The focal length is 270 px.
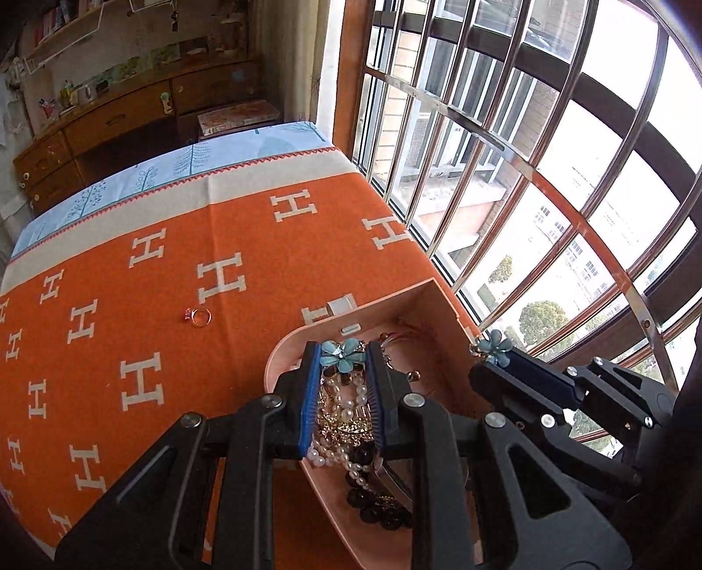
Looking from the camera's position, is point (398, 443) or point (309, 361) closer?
point (398, 443)

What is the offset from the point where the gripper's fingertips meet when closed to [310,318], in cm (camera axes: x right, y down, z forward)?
(-2.6, -0.1, 8.3)

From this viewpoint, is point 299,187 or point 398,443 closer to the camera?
point 398,443

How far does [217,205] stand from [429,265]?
241 mm

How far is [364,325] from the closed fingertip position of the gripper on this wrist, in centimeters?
6.4

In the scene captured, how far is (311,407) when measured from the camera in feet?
0.27

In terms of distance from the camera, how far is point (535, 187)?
0.34m

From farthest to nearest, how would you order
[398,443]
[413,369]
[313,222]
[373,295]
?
1. [313,222]
2. [373,295]
3. [413,369]
4. [398,443]

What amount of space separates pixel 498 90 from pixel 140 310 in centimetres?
59.4

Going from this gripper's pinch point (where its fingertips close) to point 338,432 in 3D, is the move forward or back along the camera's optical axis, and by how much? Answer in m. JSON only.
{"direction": "forward", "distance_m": 0.022}

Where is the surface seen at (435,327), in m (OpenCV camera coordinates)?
(0.070, 0.040, 0.195)

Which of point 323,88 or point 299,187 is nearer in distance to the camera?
point 299,187

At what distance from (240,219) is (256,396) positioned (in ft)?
0.60

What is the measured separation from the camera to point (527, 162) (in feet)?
1.11

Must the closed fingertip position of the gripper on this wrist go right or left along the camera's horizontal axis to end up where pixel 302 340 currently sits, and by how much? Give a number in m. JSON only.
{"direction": "left", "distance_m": 0.026}

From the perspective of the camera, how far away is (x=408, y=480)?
5.50 inches

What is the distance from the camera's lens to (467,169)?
0.47 meters

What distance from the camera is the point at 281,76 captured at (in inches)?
25.85

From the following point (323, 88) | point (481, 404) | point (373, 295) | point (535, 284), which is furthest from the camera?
point (323, 88)

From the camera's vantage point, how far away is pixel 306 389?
87mm

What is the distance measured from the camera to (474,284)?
634mm

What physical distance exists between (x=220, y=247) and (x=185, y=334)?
3.74 inches

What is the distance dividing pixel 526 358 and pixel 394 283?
0.14m

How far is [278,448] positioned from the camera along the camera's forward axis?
2.57 inches

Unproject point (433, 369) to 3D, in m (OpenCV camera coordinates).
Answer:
(0.069, 0.073, 0.192)

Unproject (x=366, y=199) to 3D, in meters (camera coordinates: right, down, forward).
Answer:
(0.026, -0.089, 0.307)

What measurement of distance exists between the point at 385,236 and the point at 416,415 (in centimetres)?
22.0
